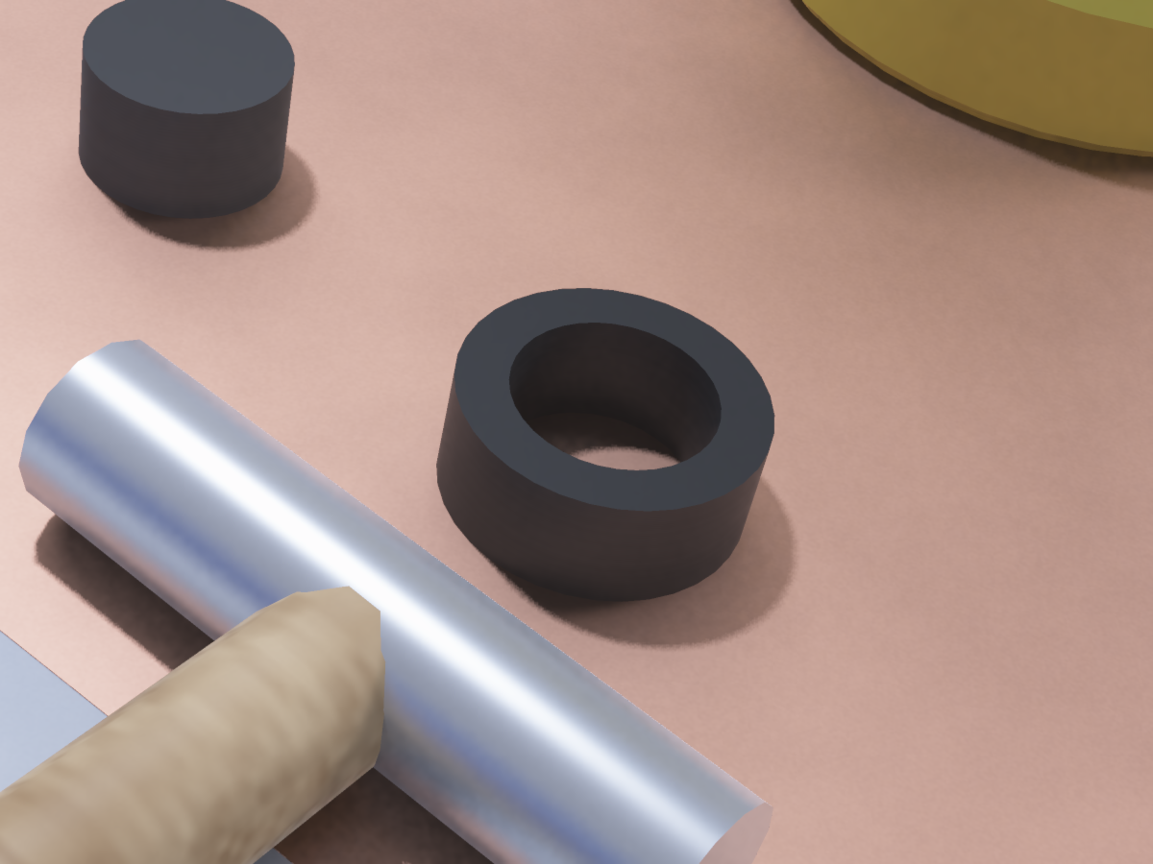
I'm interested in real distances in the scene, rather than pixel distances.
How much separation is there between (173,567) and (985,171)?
0.646 feet

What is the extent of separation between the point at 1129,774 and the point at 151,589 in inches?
5.53

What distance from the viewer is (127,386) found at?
1.002 feet

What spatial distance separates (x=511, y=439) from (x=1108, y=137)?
16.7cm

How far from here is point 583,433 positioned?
35.4cm

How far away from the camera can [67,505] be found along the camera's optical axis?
0.306 meters

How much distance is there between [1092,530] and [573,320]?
0.296 ft

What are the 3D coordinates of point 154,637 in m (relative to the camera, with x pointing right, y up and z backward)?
(-0.058, -0.028, -0.309)

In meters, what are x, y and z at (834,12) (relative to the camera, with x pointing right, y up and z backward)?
(0.051, 0.083, -0.446)

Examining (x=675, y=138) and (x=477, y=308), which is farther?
(x=675, y=138)

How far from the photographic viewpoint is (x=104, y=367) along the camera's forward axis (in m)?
0.307

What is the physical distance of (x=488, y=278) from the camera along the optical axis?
0.378 meters

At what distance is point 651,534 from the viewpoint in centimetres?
32.0

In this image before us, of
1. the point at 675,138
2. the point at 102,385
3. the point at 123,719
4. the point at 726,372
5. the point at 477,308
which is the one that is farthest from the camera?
the point at 675,138

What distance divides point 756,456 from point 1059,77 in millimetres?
136

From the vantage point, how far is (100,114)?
1.204 ft

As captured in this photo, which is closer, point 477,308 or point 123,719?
point 123,719

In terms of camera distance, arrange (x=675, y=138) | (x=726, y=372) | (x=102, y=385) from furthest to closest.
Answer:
(x=675, y=138) → (x=726, y=372) → (x=102, y=385)

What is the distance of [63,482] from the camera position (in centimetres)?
30.5

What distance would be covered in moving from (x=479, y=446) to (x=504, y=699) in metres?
0.054

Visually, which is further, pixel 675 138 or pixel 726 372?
pixel 675 138

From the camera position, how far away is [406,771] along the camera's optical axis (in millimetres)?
283

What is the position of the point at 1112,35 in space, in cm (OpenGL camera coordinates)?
(9.9, 7.4, -41.8)
